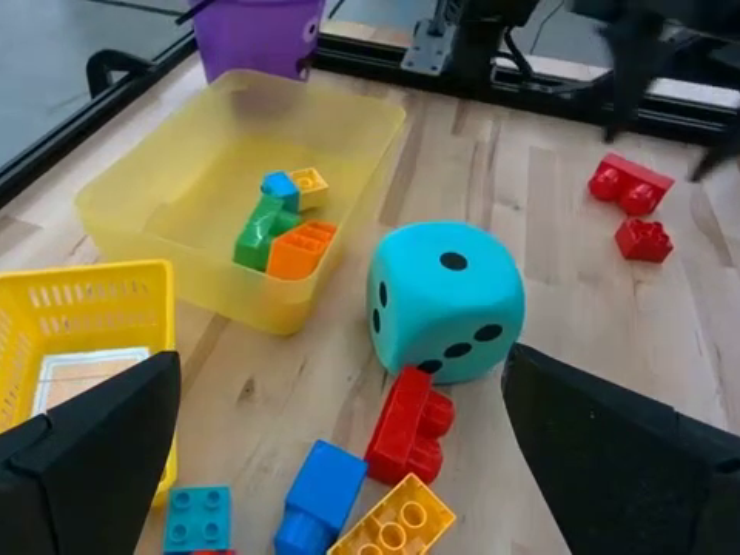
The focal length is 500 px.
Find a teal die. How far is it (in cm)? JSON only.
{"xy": [444, 282], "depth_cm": 29.1}
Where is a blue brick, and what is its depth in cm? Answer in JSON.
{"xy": [326, 487], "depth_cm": 25.6}
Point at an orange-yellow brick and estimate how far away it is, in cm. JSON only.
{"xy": [410, 517], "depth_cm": 25.9}
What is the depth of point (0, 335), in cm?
30.2
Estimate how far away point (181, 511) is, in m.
0.256
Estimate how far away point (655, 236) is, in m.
0.424
